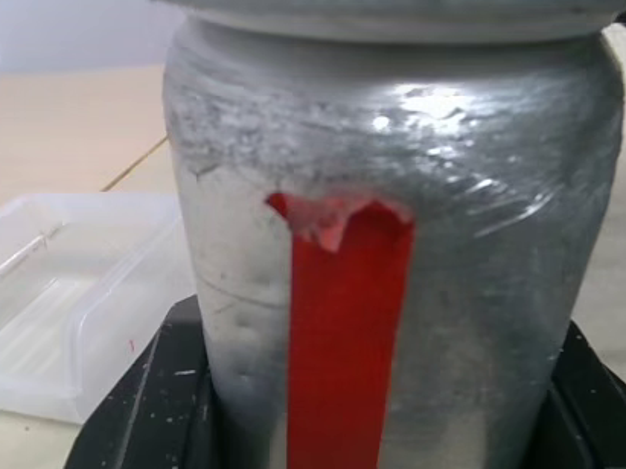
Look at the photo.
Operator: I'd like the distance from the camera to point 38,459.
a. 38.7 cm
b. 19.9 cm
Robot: b.
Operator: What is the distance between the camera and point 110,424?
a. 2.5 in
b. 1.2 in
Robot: a.
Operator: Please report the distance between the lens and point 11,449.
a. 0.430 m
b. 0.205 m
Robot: b.
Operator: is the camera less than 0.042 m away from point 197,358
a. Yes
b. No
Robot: b.
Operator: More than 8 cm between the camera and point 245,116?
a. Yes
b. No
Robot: b.
